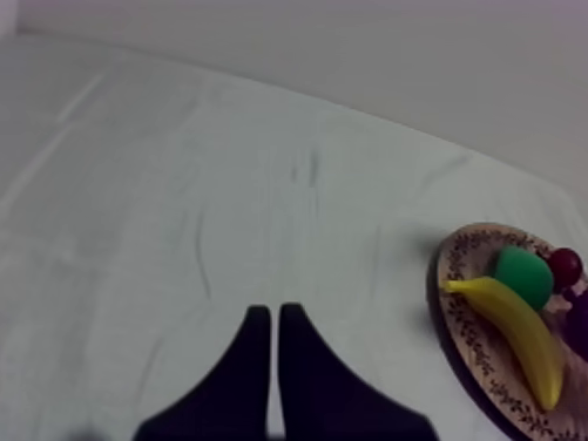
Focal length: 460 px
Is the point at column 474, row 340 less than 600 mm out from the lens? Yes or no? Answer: Yes
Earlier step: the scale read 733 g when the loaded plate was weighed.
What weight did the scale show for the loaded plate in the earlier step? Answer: The scale showed 733 g.
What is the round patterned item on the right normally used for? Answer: It is normally used for holding or serving food.
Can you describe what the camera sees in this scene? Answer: A pale, slightly wrinkled surface fills most of the view, with dark gripper fingers at the bottom edge. On the right, partly cut off, is a round patterned plate or tray holding several colorful fruit-like items, including yellow, green, red and purple ones.
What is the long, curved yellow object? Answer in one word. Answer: Banana
